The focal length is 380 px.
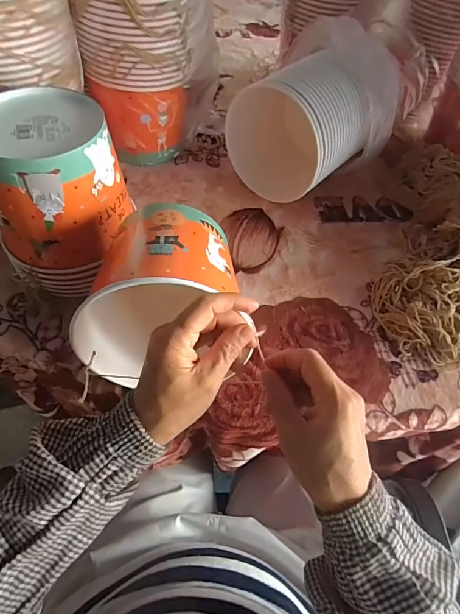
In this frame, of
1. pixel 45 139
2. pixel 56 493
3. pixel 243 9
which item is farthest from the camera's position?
pixel 243 9

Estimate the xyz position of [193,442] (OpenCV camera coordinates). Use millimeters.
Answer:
(-53, 196, 553)

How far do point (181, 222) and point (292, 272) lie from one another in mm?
206

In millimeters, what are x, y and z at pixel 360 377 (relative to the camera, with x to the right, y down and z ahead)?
(150, 81, 439)

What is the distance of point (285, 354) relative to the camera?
30.3cm

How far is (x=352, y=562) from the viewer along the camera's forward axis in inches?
10.41

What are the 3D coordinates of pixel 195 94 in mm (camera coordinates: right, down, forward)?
(-53, -322, 580)

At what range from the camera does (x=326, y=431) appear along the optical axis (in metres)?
0.268

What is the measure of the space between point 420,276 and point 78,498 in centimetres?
44.3

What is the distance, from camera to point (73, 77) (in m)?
0.484

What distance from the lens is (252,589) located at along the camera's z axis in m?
0.382

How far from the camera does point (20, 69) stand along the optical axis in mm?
421

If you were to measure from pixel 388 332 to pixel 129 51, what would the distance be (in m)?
0.480

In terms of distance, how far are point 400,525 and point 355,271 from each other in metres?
0.332

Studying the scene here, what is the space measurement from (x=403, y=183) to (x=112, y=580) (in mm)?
673

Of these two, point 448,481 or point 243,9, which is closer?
point 448,481

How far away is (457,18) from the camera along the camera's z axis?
0.611 meters

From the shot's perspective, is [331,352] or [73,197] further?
[331,352]

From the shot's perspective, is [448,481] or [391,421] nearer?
[391,421]

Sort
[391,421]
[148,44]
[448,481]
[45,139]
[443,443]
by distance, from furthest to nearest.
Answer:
[448,481] → [443,443] → [148,44] → [391,421] → [45,139]

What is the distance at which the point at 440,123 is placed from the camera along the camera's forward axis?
0.647m

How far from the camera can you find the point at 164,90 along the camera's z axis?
0.542 metres

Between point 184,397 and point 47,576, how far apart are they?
161 millimetres
